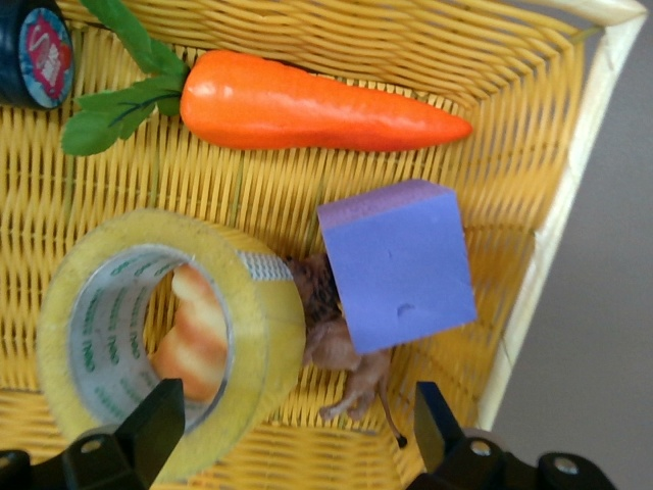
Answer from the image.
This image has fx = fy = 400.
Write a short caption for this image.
Assorted objects in a yellow basket
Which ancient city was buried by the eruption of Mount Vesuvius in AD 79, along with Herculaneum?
The Roman city of Pompeii was buried by that eruption.
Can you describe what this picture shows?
A yellow woven basket holds a toy carrot, a purple block, a roll of tape, a brown animal figure and a few other small items, with black gripper fingers at the bottom edge.
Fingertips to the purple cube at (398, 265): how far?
66mm
